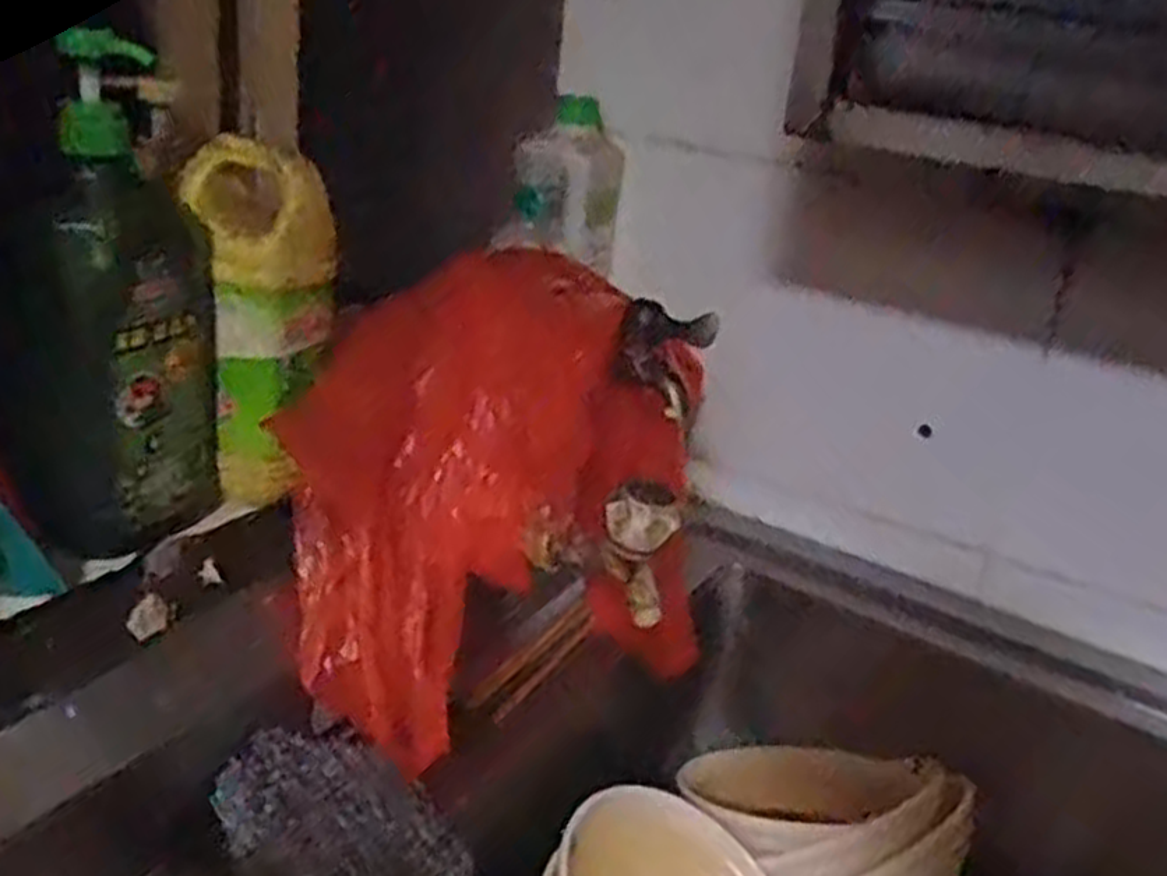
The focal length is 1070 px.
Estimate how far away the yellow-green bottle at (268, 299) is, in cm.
65.2
